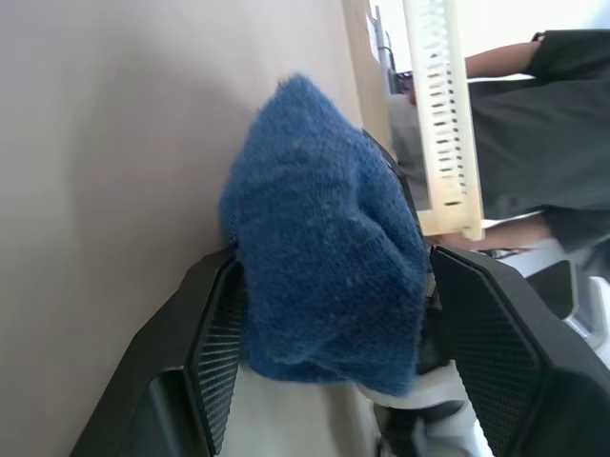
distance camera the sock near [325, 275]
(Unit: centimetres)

about 7.9 centimetres

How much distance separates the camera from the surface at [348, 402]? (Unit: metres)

about 0.175 metres

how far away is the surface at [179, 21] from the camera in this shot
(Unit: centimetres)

about 9.3 centimetres

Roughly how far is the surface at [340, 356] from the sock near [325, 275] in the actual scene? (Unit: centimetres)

about 2.0 centimetres

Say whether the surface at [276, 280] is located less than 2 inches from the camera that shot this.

no

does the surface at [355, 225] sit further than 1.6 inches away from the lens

yes

